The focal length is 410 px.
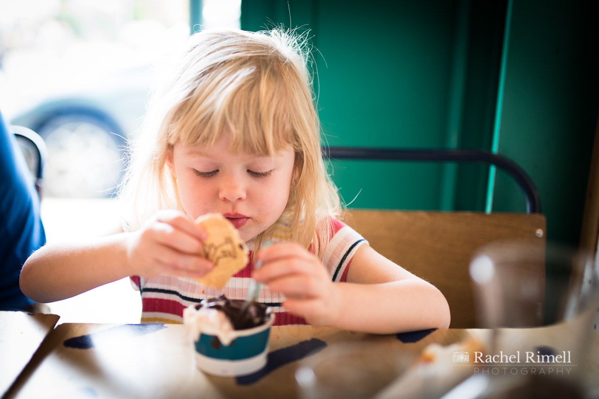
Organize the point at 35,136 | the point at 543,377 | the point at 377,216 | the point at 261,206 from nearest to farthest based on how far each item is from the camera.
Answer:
the point at 543,377 → the point at 261,206 → the point at 377,216 → the point at 35,136

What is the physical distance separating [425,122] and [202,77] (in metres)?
1.46

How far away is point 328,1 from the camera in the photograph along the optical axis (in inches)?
73.6

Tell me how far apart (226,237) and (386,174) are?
5.23 ft

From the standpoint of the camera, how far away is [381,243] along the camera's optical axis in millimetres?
1213

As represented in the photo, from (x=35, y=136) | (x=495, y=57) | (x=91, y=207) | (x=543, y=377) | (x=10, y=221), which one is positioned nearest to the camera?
(x=543, y=377)

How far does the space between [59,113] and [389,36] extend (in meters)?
2.71

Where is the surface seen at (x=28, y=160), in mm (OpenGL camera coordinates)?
(-1740, 254, -2637)

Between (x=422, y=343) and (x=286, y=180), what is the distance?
1.24ft

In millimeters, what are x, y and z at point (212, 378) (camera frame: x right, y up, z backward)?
(-104, -215, -494)

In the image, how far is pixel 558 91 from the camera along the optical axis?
1646 millimetres

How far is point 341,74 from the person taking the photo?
195 centimetres

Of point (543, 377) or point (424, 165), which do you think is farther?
point (424, 165)

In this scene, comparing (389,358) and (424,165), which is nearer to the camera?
(389,358)

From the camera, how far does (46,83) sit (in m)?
3.42

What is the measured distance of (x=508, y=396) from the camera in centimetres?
40

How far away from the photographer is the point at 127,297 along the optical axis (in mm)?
1846

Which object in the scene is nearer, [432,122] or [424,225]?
[424,225]

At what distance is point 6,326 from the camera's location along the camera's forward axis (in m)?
0.58

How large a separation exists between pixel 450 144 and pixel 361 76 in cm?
53

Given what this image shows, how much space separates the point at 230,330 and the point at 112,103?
10.9ft

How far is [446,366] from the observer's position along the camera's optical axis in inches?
18.2

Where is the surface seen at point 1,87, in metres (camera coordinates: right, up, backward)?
(-2.47, 0.93, -3.40)
